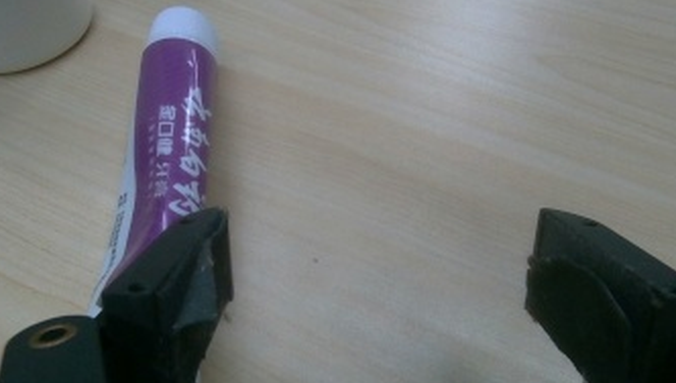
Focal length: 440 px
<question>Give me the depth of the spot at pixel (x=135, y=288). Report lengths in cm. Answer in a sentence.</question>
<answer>The spot at pixel (x=135, y=288) lies at roughly 6.6 cm from the camera.</answer>
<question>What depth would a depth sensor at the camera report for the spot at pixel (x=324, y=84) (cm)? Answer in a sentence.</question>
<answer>Looking through the camera, the spot at pixel (x=324, y=84) is about 19.3 cm away.</answer>
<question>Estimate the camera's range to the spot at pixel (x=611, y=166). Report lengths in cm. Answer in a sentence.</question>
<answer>From where the picture was taken, the spot at pixel (x=611, y=166) is about 16.7 cm away.</answer>
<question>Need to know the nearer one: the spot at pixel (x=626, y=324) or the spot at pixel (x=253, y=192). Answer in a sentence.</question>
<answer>Of the two, the spot at pixel (x=626, y=324) and the spot at pixel (x=253, y=192), the one nearest the camera is the spot at pixel (x=626, y=324).</answer>
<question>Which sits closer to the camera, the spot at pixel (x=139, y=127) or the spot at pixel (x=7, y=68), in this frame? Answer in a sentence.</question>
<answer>Of the spot at pixel (x=139, y=127) and the spot at pixel (x=7, y=68), the shallower in depth is the spot at pixel (x=139, y=127).</answer>
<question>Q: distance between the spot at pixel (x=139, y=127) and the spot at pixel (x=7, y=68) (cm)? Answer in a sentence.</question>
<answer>A straight line from the spot at pixel (x=139, y=127) to the spot at pixel (x=7, y=68) would be 9.7 cm long.</answer>
